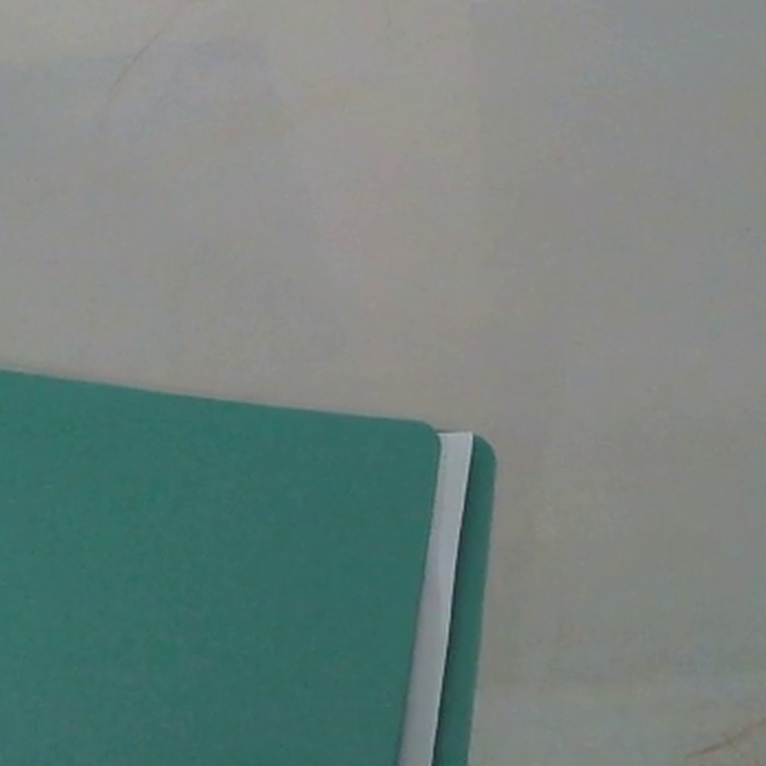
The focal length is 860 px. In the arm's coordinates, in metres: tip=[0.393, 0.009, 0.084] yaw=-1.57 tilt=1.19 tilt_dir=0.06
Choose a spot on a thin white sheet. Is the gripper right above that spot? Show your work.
Thin white sheet: pixel (436, 611)
Where the gripper would land: (420, 727)
Gap right in the picture ≈ 0.003 m
Gap up in the picture ≈ 0.019 m
Picture right, in the arm's axes = (cos(yaw), sin(yaw)) = (cos(-1.57), sin(-1.57)) = (0.001, -1.000)
Picture up, in the arm's axes = (-sin(yaw), cos(yaw)) = (1.000, 0.001)
Move = gap right × picture right + gap up × picture up = 0.003 × (0.001, -1.000) + 0.019 × (1.000, 0.001) = (0.019, -0.003) m
Target = tip + move = (0.393, 0.009) + (0.019, -0.003) = (0.412, 0.006) m
Distance to move = √(0.019² + (-0.003)²) = 0.019 m
Lined up (within 0.02 m)? 0.019 < 0.02, so yes
